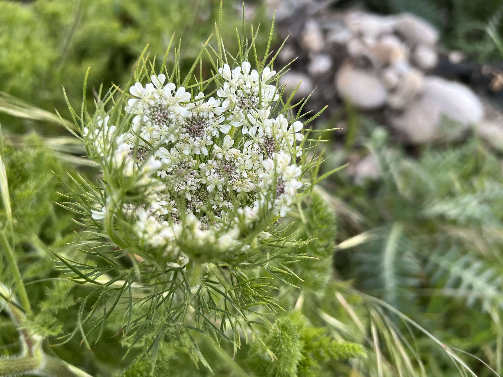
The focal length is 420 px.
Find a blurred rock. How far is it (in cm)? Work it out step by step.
Pixel: (435, 111)
Edges: (393, 127), (478, 97)
Size in the image = √((478 - 393)² + (127 - 97)²) = 90 px
Actual size ≈ 9.0 cm
Depth = focal length × actual size / size in the image = 420 × 9.0 / 90 = 42.0 cm
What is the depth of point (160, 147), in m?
0.194
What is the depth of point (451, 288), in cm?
36.2
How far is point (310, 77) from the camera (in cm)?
43.8
